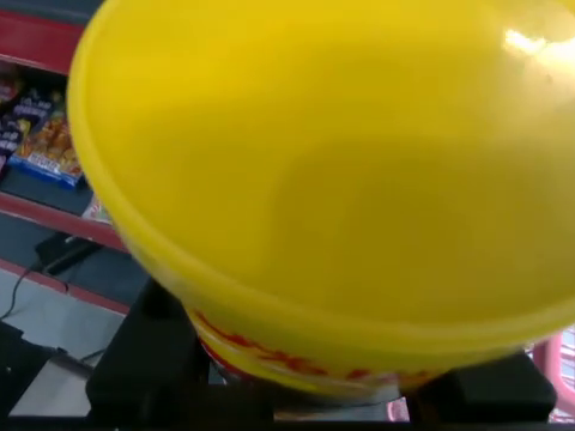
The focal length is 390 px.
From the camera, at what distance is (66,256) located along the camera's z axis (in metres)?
1.065

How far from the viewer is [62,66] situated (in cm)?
31.6

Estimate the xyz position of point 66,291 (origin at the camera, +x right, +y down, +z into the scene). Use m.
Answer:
(-0.655, 0.226, 1.117)

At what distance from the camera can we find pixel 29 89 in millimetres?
851

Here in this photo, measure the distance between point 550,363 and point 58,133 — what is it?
2.792ft

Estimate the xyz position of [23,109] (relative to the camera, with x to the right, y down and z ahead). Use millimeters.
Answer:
(-575, -231, 813)

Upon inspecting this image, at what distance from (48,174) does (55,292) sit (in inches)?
22.94

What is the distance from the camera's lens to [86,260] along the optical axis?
1115 millimetres

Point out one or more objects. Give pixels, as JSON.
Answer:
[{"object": "yellow-lidded can", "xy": [363, 180]}]

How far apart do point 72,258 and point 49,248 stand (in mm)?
72

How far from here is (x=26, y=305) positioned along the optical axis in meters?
1.119

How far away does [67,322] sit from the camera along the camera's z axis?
3.614ft

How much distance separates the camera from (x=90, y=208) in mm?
700

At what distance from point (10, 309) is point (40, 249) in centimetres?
21.9

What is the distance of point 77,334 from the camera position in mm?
1089
